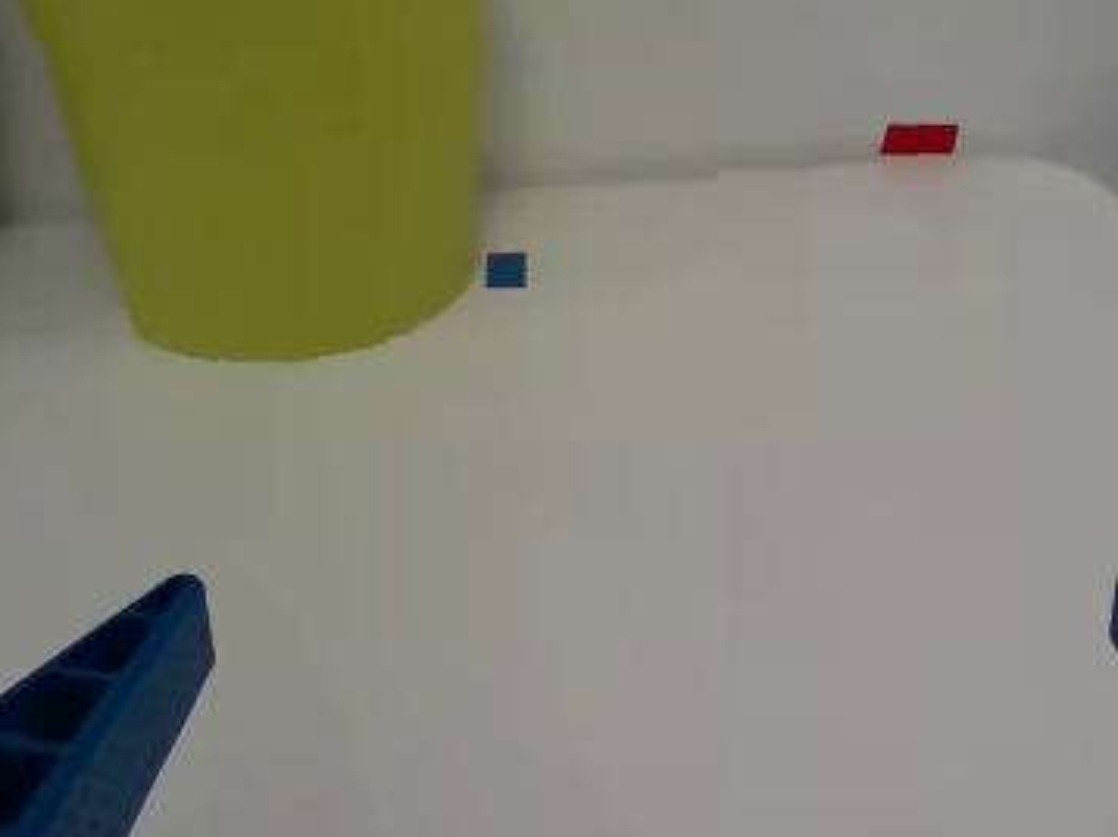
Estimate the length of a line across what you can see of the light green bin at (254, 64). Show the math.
Physical span ≈ 17.3 cm
Edge pixels: (47, 66), (487, 53)
Span in the image = √((487 − 47)² + (66 − 53)²) = 440 px
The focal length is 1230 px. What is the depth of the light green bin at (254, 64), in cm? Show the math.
Distance = focal length × physical span ÷ span in the image = 1230 × 17.3 ÷ 440 = 48.4 cm
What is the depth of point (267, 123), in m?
0.454
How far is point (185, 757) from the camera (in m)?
0.319
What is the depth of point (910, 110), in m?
0.703
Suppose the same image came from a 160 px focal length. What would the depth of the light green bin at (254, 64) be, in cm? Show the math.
Distance = focal length × physical span ÷ span in the image = 160 × 17.3 ÷ 440 = 6.3 cm
